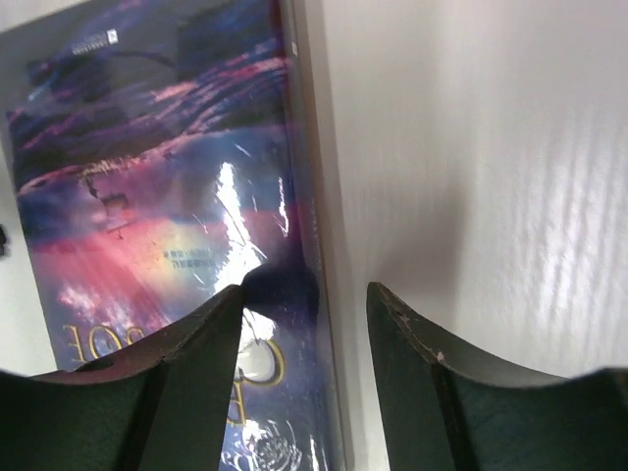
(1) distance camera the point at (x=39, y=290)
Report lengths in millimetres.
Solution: 190 mm
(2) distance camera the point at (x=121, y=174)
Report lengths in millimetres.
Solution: 158 mm
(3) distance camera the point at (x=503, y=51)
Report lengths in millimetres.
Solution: 121 mm
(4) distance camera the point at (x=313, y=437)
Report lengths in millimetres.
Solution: 159 mm
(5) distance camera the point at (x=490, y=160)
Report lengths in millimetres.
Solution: 129 mm
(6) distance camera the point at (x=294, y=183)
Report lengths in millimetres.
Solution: 136 mm
